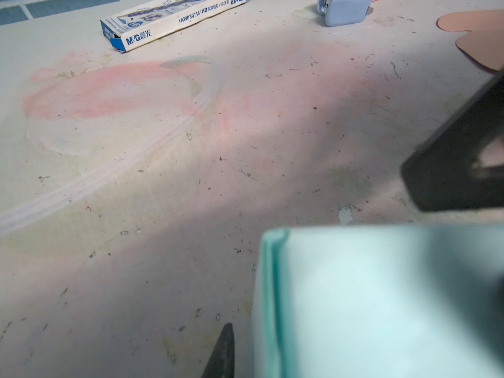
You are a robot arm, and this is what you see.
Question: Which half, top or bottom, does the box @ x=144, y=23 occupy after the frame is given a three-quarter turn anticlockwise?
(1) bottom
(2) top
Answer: 2

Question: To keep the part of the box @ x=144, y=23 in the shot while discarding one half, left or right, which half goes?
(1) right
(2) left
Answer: 1

